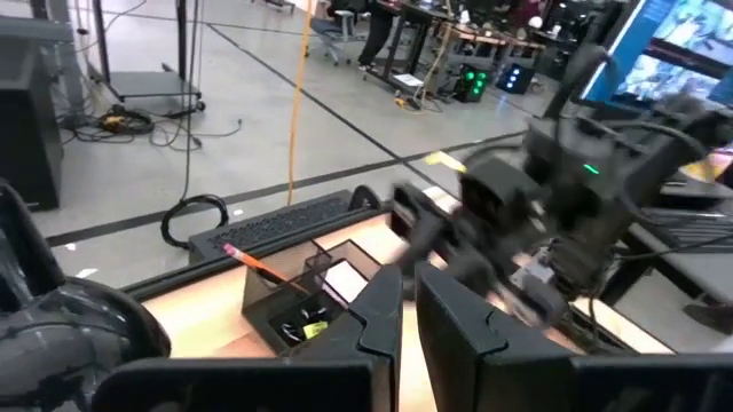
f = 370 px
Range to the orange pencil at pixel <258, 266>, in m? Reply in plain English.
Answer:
The z-distance from the camera to the orange pencil at pixel <258, 266> is 0.45 m.
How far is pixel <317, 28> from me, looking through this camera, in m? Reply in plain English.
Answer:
From the lens, pixel <317, 28> is about 4.77 m away.
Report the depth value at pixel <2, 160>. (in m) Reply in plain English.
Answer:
The z-distance from the camera to pixel <2, 160> is 1.44 m.
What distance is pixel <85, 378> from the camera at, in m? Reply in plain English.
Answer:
As far as I can tell, pixel <85, 378> is 0.21 m from the camera.
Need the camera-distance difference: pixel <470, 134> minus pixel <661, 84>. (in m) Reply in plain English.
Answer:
Pixel <470, 134> is more remote from the camera than pixel <661, 84> by 2.92 m.
